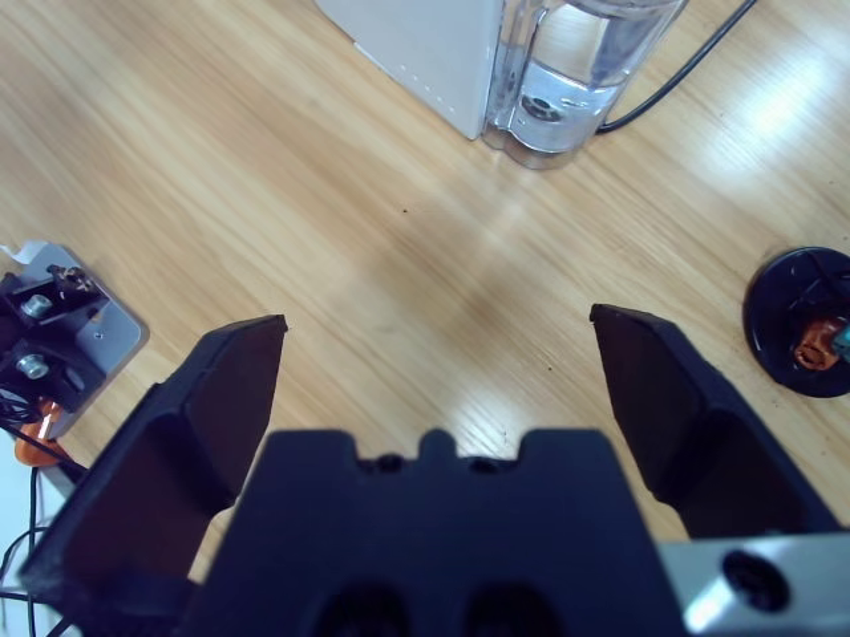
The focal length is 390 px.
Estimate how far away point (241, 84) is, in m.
0.309
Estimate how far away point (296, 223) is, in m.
0.299
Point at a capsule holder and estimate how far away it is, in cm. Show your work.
Position in the image: (804, 323)
Edges: (796, 248), (796, 390)
Apparent size = 390 − 248 = 142 px
Real size ≈ 10.4 cm
Depth = focal length × real size ÷ apparent size = 390 × 10.4 ÷ 142 = 28.6 cm
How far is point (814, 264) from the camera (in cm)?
28.3
